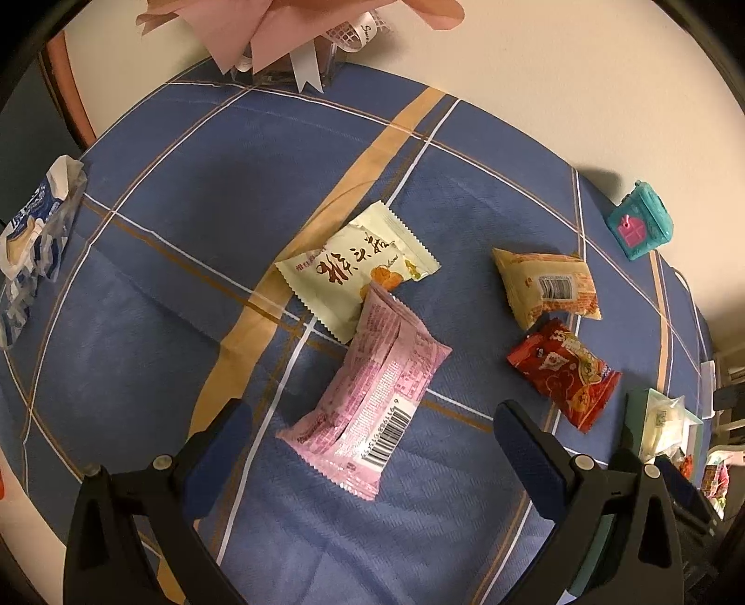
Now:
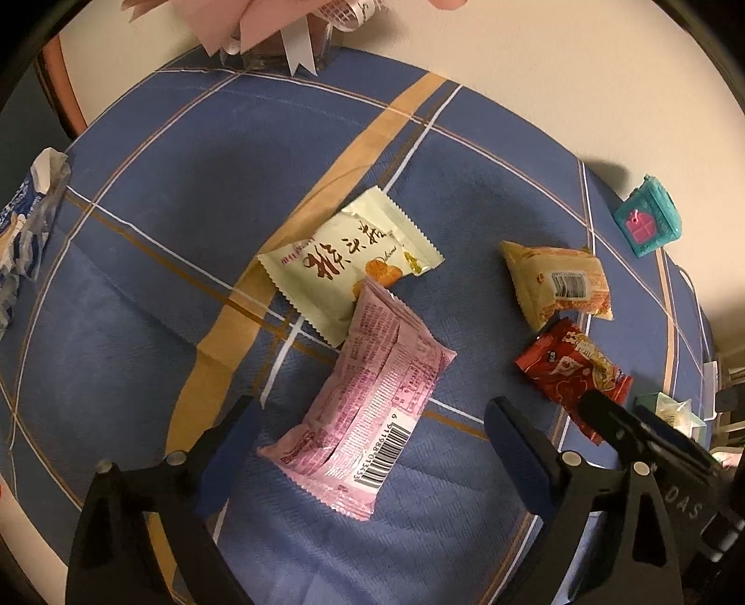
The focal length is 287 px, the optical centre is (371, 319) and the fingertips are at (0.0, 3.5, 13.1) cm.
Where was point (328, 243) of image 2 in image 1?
[337, 252]
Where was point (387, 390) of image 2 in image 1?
[390, 377]
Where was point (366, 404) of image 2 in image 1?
[372, 390]
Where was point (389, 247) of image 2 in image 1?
[391, 255]
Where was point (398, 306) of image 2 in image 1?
[399, 307]
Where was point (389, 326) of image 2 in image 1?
[391, 323]
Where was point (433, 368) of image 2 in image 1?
[430, 360]
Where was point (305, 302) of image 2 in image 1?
[317, 304]
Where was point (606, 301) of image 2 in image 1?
[593, 302]
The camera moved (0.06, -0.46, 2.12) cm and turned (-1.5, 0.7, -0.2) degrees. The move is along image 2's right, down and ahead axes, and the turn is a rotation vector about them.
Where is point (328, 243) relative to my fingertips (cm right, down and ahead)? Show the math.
In image 1: (337, 252)
Lens distortion: small
Without the rotation = (337, 252) rotated by (1.5, -0.7, 0.2) degrees = (333, 244)
Parallax in x = 333 − 328 = 5 px, too small to triangulate
Depth by eye ≈ 15.0 cm
Right of the camera = (x − centre x) × depth / focal length = (328 − 371) × 15.0 / 287 = -2.2 cm
Down from the camera = (y − centre y) × depth / focal length = (243 − 319) × 15.0 / 287 = -4.0 cm
Offset = (right, down, depth) − fingertips = (-2.2, -4.0, 15.0) − (0.0, 3.5, 13.1) = (-2.2, -7.5, 1.9) cm
Between the fingers? no
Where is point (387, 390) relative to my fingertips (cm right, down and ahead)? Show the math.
In image 1: (390, 377)
Lens distortion: small
Without the rotation = (390, 377) rotated by (1.5, -0.7, 0.2) degrees = (386, 369)
Parallax in y = 369 − 390 = -21 px
Pixels from centre = 369 − 319 = 50 px
Depth = (focal length × move down − pixels from centre × move ahead) / parallax = (287 × (-0.46) − 50 × 2.12) / (-21) = (-132.02 − 106) / (-21) = -238.02 / (-21) = 11.3 cm
Right of the camera = (x − centre x) × depth / focal length = (387 − 371) × 11.3 / 287 = 0.6 cm
Down from the camera = (y − centre y) × depth / focal length = (390 − 319) × 11.3 / 287 = 2.8 cm
Offset = (right, down, depth) − fingertips = (0.6, 2.8, 11.3) − (0.0, 3.5, 13.1) = (0.6, -0.7, -1.8) cm
Between the fingers? maybe
